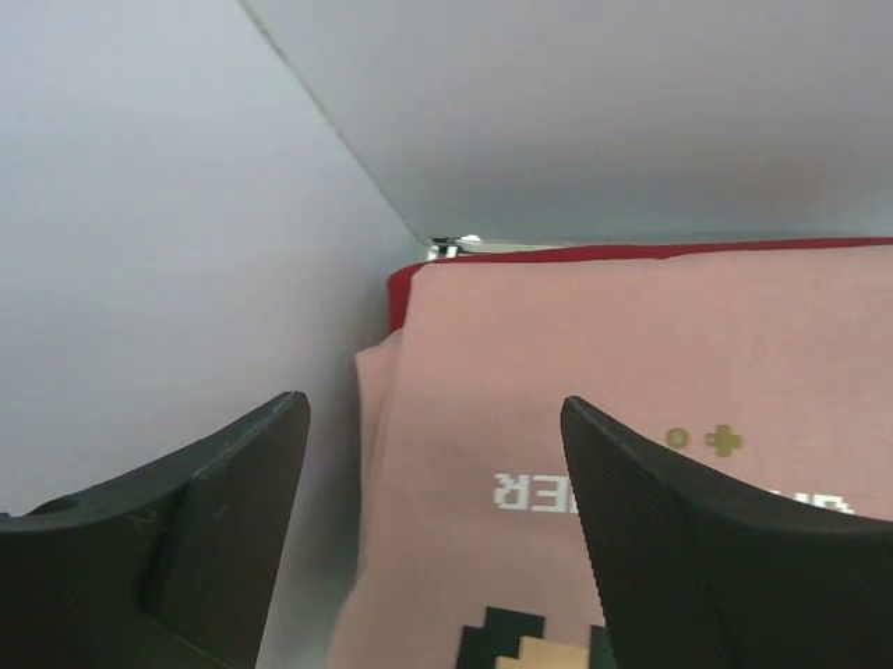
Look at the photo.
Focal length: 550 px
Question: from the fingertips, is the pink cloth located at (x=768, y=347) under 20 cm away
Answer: Yes

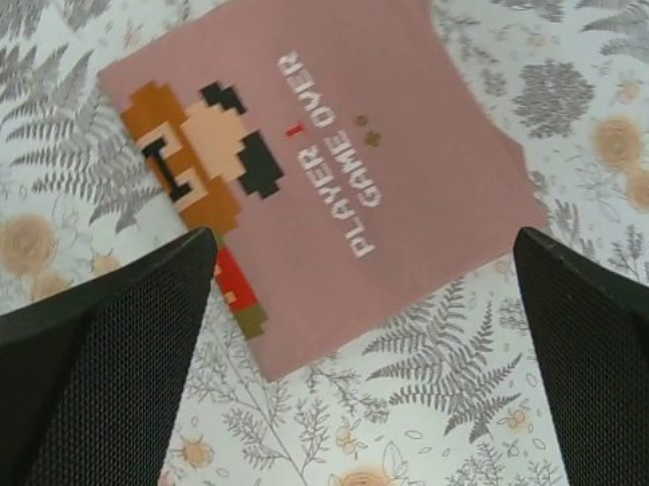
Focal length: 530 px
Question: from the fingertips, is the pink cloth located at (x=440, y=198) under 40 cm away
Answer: Yes

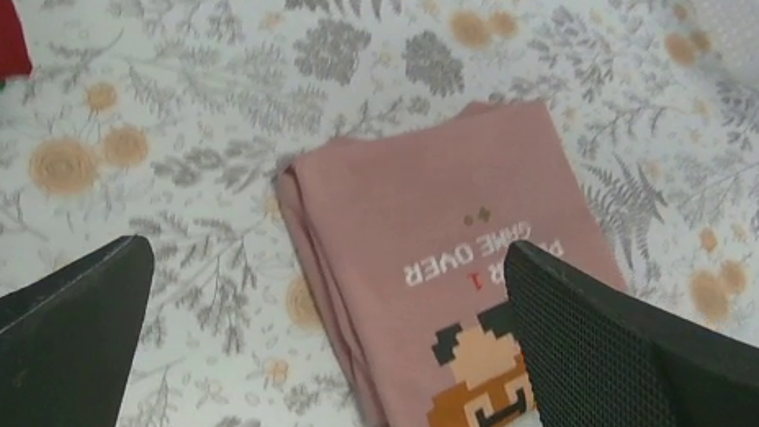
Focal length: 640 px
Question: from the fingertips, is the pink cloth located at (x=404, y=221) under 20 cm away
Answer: No

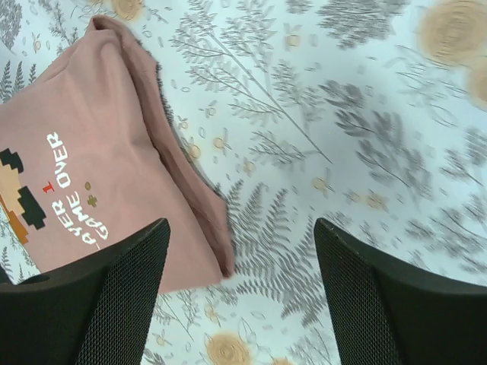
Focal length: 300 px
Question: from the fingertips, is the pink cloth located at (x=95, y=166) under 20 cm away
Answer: Yes

